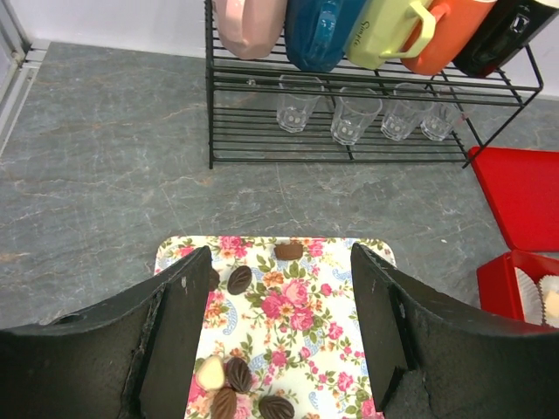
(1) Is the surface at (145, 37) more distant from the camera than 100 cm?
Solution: No.
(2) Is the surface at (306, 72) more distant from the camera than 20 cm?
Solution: Yes.
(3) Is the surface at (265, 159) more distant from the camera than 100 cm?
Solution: No.
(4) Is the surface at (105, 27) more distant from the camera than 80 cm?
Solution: No.
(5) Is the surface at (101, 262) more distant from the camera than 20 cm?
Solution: Yes.
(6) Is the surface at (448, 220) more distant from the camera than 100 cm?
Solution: No.
